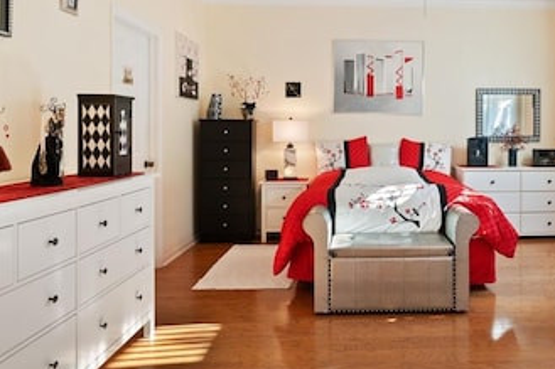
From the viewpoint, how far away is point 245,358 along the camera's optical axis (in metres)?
2.84

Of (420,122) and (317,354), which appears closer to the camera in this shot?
(317,354)

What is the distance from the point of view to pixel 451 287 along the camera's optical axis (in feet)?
10.6

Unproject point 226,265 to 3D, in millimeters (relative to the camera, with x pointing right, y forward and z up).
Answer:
(-396, 4673, -678)

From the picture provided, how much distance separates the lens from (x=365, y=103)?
571 centimetres

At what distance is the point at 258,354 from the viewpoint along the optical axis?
286cm

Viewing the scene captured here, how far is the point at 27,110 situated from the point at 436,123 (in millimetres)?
4216

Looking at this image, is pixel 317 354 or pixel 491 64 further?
pixel 491 64

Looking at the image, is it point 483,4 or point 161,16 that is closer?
point 161,16

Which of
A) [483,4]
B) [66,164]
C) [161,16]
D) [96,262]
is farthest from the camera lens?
[483,4]

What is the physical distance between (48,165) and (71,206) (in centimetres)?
25

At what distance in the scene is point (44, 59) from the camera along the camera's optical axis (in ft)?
9.46

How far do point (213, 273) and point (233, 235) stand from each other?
1209 mm

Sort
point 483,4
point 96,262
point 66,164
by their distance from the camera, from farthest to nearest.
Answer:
1. point 483,4
2. point 66,164
3. point 96,262

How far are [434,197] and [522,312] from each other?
38.2 inches

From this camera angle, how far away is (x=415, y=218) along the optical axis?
3595 mm

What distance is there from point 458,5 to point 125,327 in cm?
471

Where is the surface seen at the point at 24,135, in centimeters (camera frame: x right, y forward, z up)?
(-122, 277, 27)

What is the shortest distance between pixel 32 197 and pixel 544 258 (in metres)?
4.12

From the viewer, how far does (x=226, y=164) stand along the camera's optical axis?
18.1ft

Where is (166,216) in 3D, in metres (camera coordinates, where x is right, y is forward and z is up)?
(-0.94, 4.80, -0.25)

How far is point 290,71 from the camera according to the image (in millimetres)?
5779

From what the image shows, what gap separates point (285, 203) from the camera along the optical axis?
217 inches
